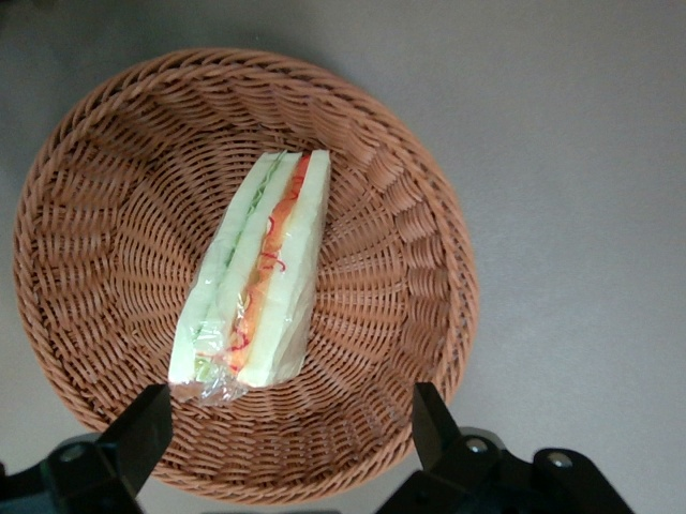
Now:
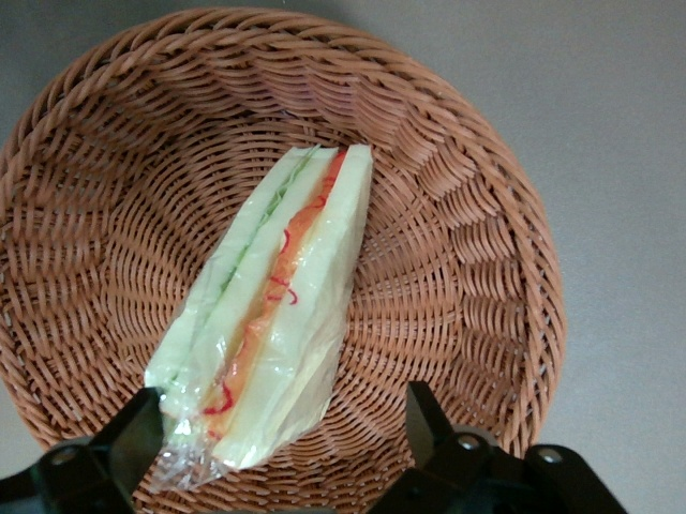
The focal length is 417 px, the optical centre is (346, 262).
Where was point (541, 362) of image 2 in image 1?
[463, 315]
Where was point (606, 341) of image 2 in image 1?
[524, 303]
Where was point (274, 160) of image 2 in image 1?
[252, 163]
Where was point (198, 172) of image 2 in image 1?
[191, 175]
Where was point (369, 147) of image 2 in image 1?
[327, 151]
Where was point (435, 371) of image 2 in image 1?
[388, 332]
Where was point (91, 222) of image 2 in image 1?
[103, 217]
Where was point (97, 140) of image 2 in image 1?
[109, 150]
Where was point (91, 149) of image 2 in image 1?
[105, 157]
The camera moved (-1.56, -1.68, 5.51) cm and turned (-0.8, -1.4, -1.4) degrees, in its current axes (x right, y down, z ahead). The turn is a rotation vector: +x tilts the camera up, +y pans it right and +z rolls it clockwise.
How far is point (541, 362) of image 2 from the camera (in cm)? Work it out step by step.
Same point in image 1: (463, 315)
Lens distortion: small
Without the rotation = (463, 315) rotated by (0.8, 1.4, 1.4) degrees = (473, 312)
Disparity in x = 473 - 541 = -68 px
Pixels from centre = 473 - 346 = 127 px
Depth = (focal length * move right - pixels from centre * move ahead) / disparity = (417 * (-1.56) - 127 * 5.51) / (-68) = (-650.52 - 699.77) / (-68) = -1350.29 / (-68) = 19.9 cm
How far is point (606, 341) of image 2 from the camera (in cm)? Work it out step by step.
Same point in image 1: (524, 303)
Lens distortion: small
Without the rotation = (524, 303) rotated by (0.8, 1.4, 1.4) degrees = (535, 302)
Disparity in x = 535 - 606 = -71 px
Pixels from centre = 535 - 346 = 189 px
Depth = (focal length * move right - pixels from centre * move ahead) / disparity = (417 * (-1.56) - 189 * 5.51) / (-71) = (-650.52 - 1041.39) / (-71) = -1691.91 / (-71) = 23.8 cm
